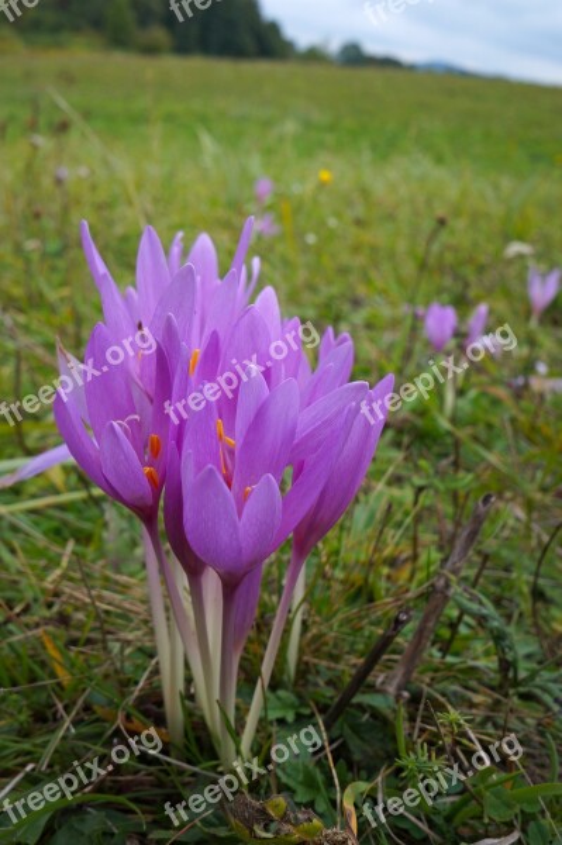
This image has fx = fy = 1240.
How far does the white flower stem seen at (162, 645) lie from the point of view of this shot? Depth: 0.551 m.
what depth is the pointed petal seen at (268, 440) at Around 0.462 m.
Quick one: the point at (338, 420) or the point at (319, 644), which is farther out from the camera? That's the point at (319, 644).
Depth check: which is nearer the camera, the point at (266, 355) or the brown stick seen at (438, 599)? The closer one is the point at (266, 355).
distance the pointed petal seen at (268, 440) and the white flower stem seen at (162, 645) About 0.137 m.
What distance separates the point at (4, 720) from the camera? Close to 0.592 m.
